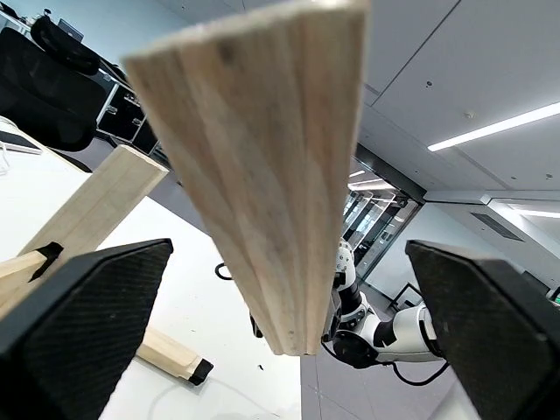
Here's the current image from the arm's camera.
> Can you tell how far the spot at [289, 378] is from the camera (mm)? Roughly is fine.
456 mm
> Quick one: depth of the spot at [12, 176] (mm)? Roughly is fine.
494 mm
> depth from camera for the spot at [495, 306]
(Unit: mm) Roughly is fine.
51 mm
